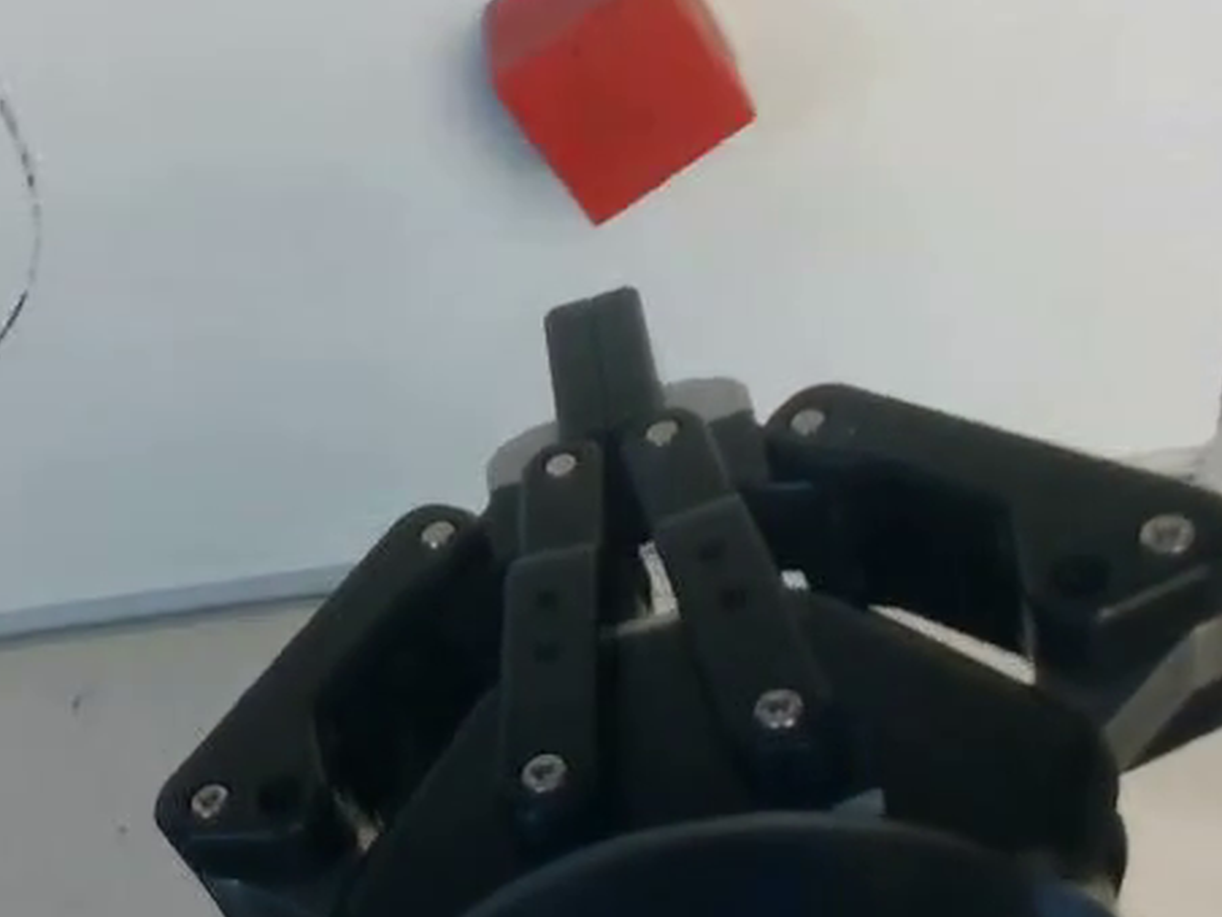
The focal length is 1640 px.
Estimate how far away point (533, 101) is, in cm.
41.3
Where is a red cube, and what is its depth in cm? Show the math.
Position in the image: (612, 63)
Endpoints: (519, 126), (702, 0)
Span in the image = √((702 - 519)² + (126 - 0)²) = 222 px
Real span ≈ 5.3 cm
Depth = focal length × real span / span in the image = 1640 × 5.3 / 222 = 39.2 cm
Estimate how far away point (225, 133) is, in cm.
47.5
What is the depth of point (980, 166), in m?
0.478
